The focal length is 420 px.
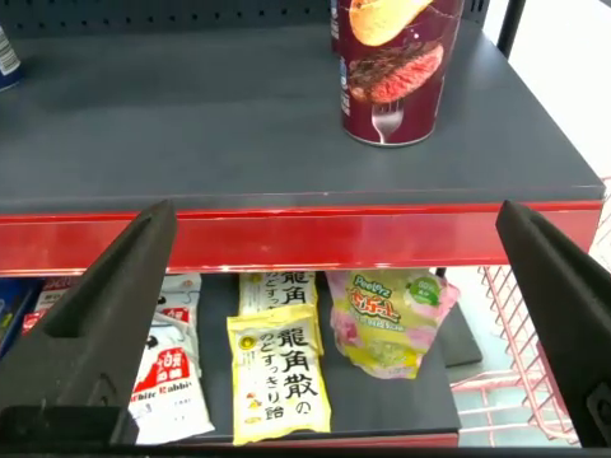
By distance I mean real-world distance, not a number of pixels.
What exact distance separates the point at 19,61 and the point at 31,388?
384 millimetres

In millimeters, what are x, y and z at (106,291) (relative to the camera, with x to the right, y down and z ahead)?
(-42, 13, 88)

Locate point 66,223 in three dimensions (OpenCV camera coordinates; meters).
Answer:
(-0.136, -0.003, 0.237)

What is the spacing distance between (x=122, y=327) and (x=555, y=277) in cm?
9.6

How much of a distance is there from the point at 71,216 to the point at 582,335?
0.797ft

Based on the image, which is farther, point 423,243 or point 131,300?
point 423,243

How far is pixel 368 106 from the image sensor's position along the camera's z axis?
251 mm

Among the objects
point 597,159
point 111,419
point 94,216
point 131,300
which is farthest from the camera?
point 597,159

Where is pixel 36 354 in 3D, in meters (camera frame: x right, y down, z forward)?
(-0.047, 0.022, 0.073)

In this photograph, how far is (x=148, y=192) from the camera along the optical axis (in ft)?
0.764

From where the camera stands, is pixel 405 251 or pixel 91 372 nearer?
pixel 91 372

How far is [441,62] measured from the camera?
0.238 meters

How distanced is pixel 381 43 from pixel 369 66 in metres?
0.015

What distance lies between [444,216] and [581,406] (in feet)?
0.545

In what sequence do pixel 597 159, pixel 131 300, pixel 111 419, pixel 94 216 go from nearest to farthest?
pixel 111 419 < pixel 131 300 < pixel 94 216 < pixel 597 159

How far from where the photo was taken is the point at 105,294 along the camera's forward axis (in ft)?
0.287

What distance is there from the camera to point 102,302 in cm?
8.5

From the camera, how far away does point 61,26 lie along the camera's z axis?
412 millimetres

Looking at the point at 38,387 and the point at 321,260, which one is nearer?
the point at 38,387

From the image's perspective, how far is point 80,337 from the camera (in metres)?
0.077

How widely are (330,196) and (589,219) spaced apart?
0.155 meters

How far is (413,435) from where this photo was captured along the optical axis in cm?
47.4

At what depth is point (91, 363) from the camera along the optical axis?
0.075m
